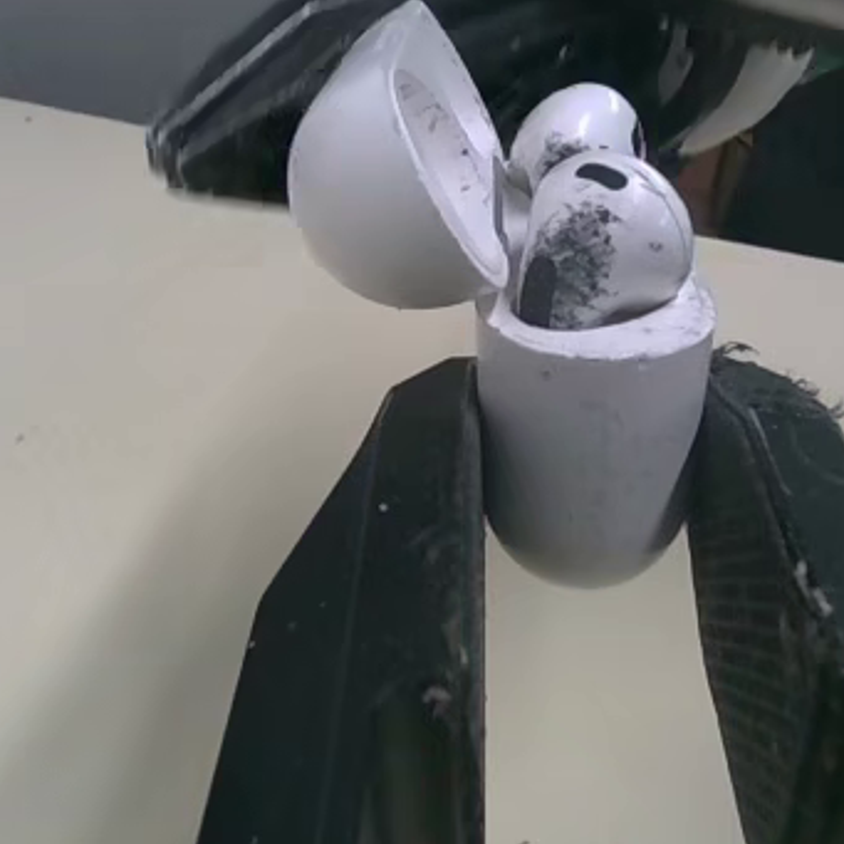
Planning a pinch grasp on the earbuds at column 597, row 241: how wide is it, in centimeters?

1.4

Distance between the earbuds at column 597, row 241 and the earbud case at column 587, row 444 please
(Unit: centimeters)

1.6

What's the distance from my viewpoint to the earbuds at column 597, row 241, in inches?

3.1

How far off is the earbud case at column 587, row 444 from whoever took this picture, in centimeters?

7.9

